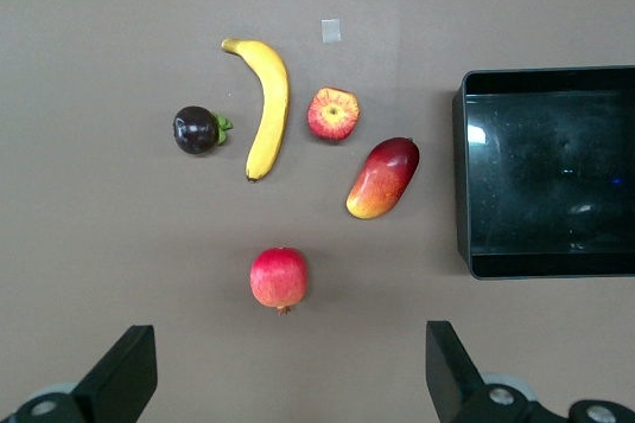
**What move in the plane normal to the approach direction makes the tool tip face the apple at pixel (332,113) head-on?**
Right 2.2 cm / up 8.5 cm

**Would a move to the left bring the gripper in line with the box at pixel (463,179)? True or false?**
False

**68 cm forward along the gripper axis — would that still leave it short of the box at pixel (463,179)? True or false?**
False

**What's the gripper-frame vertical offset between the gripper's line and the box at pixel (463,179)?**
Up 0.4 cm

**The apple at pixel (332,113): how far in front of the fingers, along the direction the hand points?**
Approx. 41.2 cm

